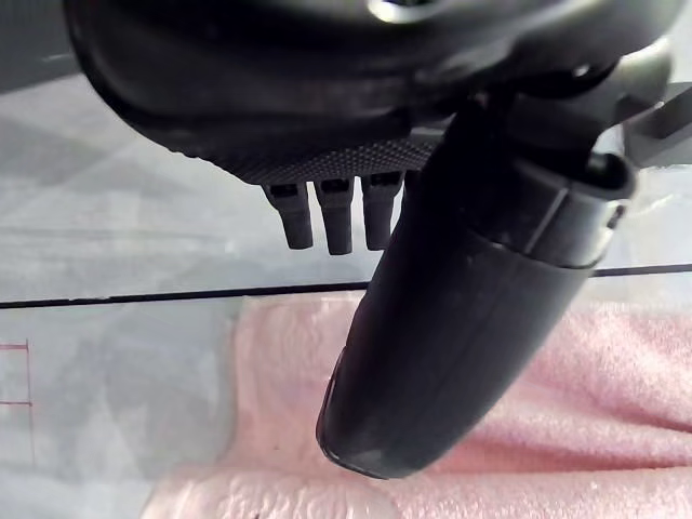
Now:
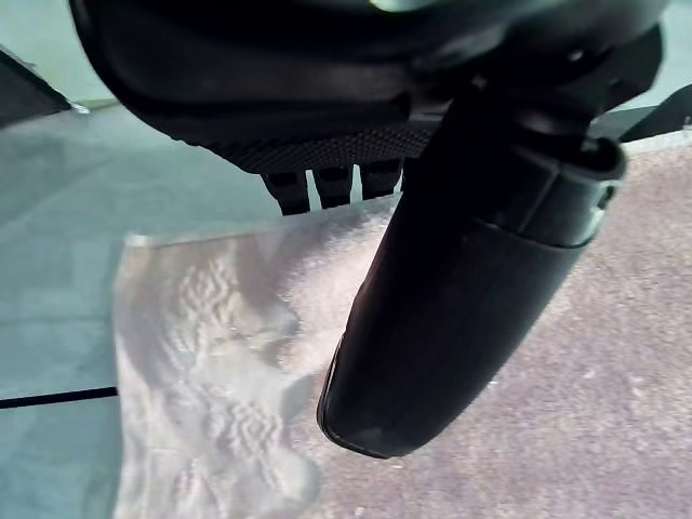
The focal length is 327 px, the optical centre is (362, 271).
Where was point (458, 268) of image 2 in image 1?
on the gripper
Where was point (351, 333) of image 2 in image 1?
on the gripper
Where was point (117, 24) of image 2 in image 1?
on the gripper
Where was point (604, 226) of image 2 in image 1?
hidden
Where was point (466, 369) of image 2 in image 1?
on the gripper
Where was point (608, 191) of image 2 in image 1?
on the gripper
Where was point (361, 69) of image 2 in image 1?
on the gripper
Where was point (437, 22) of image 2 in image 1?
on the gripper
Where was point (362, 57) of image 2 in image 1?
on the gripper
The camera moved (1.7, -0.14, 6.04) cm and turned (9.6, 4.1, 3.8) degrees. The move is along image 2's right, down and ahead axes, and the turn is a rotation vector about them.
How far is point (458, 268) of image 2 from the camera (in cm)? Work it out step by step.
Same point in image 1: it moves with the camera, so can't triangulate
Depth ≈ 4.8 cm
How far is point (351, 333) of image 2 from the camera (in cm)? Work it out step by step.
Same point in image 1: it moves with the camera, so can't triangulate
Depth ≈ 6.5 cm
